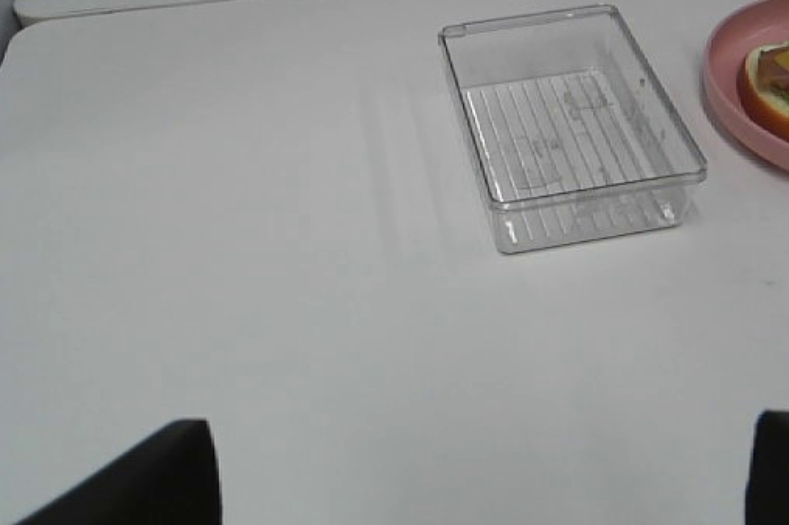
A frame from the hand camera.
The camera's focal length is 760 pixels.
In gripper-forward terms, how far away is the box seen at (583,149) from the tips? approx. 43.0 cm
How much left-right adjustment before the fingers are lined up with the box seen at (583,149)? right 7.8 cm
